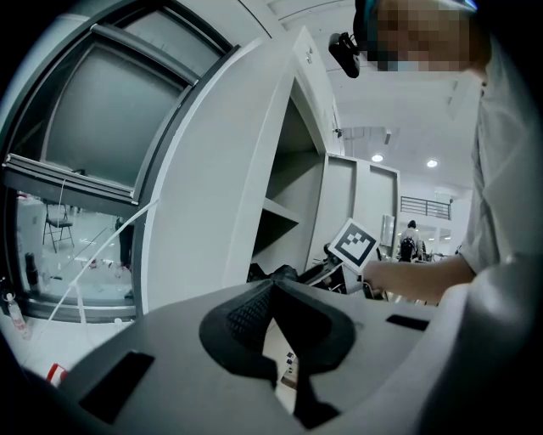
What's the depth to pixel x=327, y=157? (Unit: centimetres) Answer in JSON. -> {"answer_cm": 35.1}
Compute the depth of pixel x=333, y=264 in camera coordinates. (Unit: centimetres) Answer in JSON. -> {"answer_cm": 19.9}
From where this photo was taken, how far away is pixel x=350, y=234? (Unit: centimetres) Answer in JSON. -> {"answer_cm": 18.4}
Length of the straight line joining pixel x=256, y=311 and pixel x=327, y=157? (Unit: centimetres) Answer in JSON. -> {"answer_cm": 41.0}
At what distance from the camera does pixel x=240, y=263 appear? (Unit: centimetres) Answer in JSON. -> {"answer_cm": 11.5}
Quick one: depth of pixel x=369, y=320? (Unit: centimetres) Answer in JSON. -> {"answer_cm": 4.1}
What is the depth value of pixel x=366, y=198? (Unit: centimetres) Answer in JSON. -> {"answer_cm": 32.1}
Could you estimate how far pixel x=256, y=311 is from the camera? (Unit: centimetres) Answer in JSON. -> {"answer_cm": 7.9}
